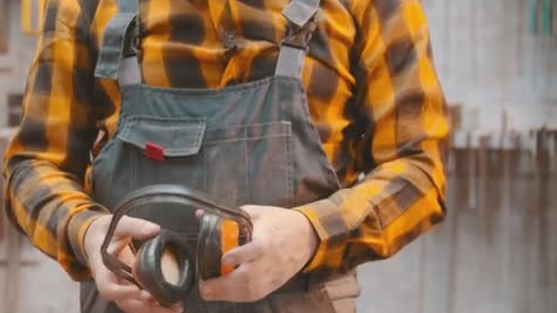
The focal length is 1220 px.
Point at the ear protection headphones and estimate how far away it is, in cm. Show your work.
Position in the image: (177, 246)
Endpoints: (107, 267), (250, 219)
Apparent size = √((250 − 107)² + (267 − 219)²) = 151 px
True size ≈ 17.3 cm
Depth = focal length × true size ÷ apparent size = 1220 × 17.3 ÷ 151 = 139.8 cm
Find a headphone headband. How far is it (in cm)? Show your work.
Position in the image: (166, 198)
Endpoints: (106, 234), (242, 210)
Apparent size = √((242 − 106)² + (234 − 210)²) = 138 px
True size ≈ 15.3 cm
Depth = focal length × true size ÷ apparent size = 1220 × 15.3 ÷ 138 = 135.3 cm
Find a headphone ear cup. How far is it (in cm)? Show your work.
Position in the image: (156, 271)
Endpoints: (161, 230), (170, 305)
Apparent size = √((170 − 161)² + (305 − 230)²) = 76 px
True size ≈ 8.6 cm
Depth = focal length × true size ÷ apparent size = 1220 × 8.6 ÷ 76 = 138.1 cm
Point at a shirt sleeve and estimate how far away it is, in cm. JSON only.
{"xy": [55, 137], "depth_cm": 171.9}
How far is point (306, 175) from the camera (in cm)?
159.6
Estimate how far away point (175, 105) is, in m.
1.621
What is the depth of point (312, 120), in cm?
161.9
